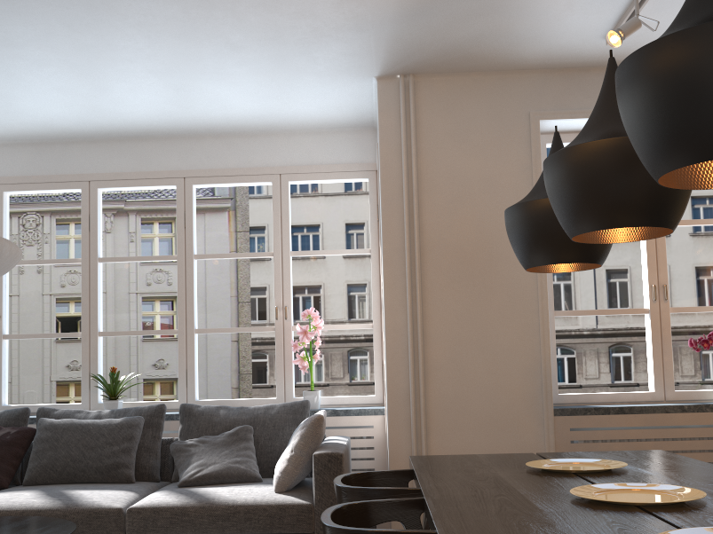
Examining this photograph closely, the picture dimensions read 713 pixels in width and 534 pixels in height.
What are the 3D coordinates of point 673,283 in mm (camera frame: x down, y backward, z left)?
(1048, -49312, -19818)

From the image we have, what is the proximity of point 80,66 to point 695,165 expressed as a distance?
365 cm

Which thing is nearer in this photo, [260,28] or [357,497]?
[357,497]

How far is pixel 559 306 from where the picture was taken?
51.1 metres

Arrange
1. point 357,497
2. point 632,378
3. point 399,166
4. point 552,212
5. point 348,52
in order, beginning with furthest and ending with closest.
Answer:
point 632,378 > point 399,166 > point 348,52 > point 552,212 > point 357,497

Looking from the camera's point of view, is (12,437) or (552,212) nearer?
(552,212)

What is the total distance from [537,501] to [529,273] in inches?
99.9

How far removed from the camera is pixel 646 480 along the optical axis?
2.48 m

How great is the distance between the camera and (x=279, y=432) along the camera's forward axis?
4.72m

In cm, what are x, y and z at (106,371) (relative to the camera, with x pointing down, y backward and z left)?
(809, -6033, 1935)

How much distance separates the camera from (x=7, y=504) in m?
3.96

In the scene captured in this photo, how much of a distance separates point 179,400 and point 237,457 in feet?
3.70

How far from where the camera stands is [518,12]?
3942mm

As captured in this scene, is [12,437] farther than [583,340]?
No

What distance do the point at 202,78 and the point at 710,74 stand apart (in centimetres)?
368

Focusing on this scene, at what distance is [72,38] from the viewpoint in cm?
407

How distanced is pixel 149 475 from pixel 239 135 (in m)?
2.46

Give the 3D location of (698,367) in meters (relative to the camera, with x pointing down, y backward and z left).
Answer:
(6.18, -47.97, -20.91)

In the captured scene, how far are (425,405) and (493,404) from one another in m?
0.38

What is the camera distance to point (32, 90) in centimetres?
476

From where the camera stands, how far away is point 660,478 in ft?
8.24

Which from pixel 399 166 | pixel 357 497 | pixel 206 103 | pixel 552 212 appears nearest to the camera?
pixel 357 497

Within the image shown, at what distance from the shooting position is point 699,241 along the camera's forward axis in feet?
162
